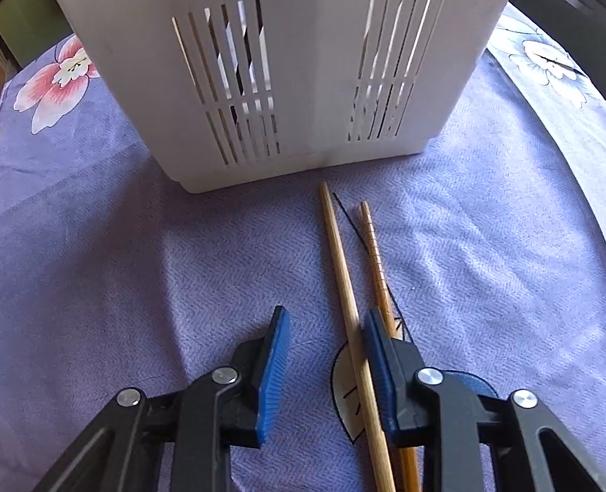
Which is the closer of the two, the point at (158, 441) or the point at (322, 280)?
point at (158, 441)

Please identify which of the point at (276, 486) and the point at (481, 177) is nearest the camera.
point at (276, 486)

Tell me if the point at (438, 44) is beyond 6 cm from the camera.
Yes

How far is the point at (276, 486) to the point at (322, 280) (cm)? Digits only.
9.4

